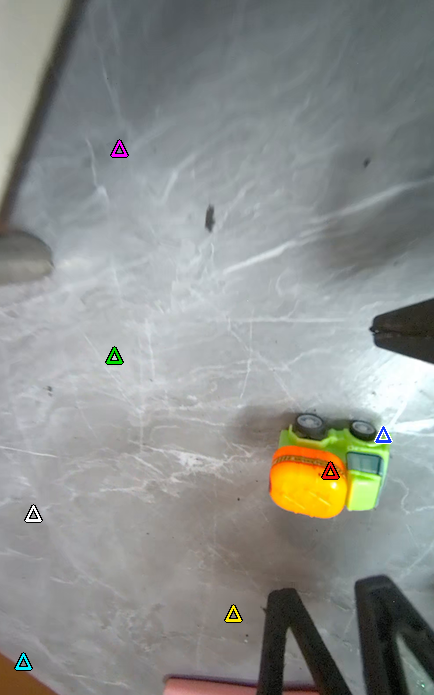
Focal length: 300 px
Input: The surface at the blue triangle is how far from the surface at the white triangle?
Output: 236 mm.
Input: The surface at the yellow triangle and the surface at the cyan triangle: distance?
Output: 250 mm.
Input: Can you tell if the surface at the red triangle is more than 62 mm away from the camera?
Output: Yes.
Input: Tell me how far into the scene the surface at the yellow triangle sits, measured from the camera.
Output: 217 mm.
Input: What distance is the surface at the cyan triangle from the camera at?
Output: 314 mm.
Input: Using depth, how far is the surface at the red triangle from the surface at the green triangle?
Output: 115 mm.
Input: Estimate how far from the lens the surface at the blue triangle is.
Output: 142 mm.
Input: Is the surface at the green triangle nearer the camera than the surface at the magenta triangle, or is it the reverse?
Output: The surface at the magenta triangle.
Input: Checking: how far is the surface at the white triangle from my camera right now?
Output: 230 mm.
